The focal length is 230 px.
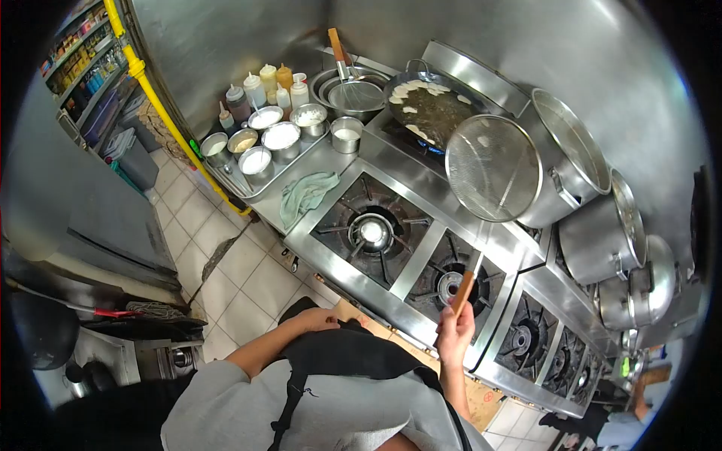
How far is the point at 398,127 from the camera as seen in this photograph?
694 mm

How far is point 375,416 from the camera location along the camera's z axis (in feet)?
0.59

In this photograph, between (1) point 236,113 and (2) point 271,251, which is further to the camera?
(2) point 271,251

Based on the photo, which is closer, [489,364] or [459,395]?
[459,395]

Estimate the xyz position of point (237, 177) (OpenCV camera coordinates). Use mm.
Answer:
(-435, -170, 754)

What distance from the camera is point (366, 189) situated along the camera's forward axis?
78.9 centimetres

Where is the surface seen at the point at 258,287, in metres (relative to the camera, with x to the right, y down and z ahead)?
(-0.616, 0.397, 1.323)

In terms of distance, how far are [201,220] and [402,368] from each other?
1658mm

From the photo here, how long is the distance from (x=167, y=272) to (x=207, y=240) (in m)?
0.39

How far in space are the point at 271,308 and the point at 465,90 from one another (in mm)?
1477

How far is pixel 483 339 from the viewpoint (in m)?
0.63

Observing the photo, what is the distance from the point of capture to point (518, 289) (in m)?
0.70

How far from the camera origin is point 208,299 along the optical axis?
125.6cm

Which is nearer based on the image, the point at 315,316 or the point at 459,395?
the point at 459,395

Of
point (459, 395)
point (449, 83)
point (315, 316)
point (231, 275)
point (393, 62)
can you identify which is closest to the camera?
point (459, 395)

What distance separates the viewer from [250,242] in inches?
55.81

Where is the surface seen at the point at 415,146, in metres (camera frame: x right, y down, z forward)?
(0.186, -0.246, 0.691)

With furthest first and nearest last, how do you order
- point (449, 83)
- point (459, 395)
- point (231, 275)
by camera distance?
point (231, 275) → point (449, 83) → point (459, 395)

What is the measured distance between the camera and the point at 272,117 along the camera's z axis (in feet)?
2.51

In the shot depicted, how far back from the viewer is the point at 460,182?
0.42 metres

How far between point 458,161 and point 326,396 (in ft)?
1.43

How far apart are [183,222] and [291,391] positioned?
1.78 meters

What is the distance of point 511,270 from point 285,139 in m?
0.95
